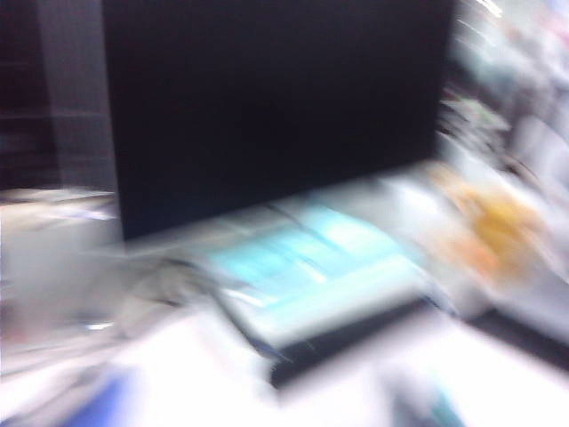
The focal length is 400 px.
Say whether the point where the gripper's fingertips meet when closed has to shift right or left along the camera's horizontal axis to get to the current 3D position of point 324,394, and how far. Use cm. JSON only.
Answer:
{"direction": "right", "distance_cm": 4.3}

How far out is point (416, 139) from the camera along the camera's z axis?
0.634 meters

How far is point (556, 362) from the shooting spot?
1.510 ft

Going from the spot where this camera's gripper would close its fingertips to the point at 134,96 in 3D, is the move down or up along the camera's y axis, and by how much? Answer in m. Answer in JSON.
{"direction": "up", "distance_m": 0.146}

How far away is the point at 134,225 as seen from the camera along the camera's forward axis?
0.407m

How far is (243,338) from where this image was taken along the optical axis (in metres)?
0.445

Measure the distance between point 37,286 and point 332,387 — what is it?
37.6 cm

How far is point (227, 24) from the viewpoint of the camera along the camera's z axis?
1.317 ft

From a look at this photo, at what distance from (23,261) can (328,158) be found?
397 mm

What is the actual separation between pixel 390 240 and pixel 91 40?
428 mm

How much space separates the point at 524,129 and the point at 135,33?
0.934 meters

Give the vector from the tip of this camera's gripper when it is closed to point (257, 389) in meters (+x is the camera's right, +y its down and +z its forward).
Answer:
(-0.027, 0.147, 0.334)

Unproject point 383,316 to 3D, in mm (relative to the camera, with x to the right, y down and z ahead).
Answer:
(120, 134, 532)

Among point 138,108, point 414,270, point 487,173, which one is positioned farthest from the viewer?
point 487,173

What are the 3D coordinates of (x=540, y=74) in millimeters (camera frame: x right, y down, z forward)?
(568, -321, 927)

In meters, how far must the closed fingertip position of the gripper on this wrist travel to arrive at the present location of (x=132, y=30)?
0.354

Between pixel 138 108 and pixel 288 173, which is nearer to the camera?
pixel 138 108

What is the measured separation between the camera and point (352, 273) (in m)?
0.523

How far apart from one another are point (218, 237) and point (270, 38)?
0.928 feet

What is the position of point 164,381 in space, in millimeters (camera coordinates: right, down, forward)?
(-146, 190, 462)

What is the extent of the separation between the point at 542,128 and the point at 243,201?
0.818m

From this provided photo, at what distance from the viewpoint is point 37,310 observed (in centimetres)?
51.0

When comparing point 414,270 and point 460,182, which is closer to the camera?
point 414,270

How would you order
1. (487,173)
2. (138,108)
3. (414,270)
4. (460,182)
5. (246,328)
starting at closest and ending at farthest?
1. (138,108)
2. (246,328)
3. (414,270)
4. (460,182)
5. (487,173)

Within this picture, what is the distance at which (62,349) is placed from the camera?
513 millimetres

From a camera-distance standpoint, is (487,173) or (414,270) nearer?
(414,270)

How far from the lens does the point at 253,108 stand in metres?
0.448
